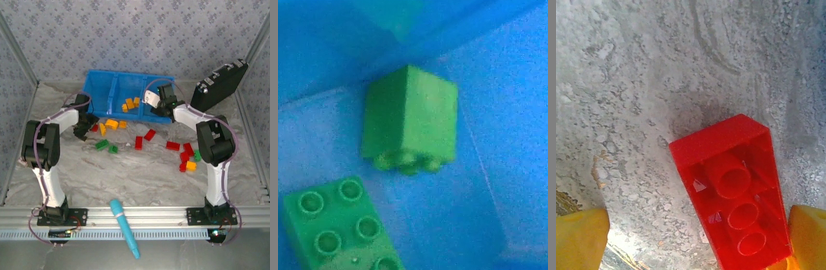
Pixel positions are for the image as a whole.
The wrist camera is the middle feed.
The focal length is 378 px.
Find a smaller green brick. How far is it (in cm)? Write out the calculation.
Pixel: (409, 118)
Opposite edges: (407, 173), (413, 66)
Span in pixels = sqrt((413 - 407)^2 + (173 - 66)^2) = 107 px
Actual span: about 5.0 cm
Distance = focal length * actual span / span in pixels = 378 * 5.0 / 107 = 17.7 cm
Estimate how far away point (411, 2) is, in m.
0.08
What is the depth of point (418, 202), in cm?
20.0
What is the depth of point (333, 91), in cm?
17.6
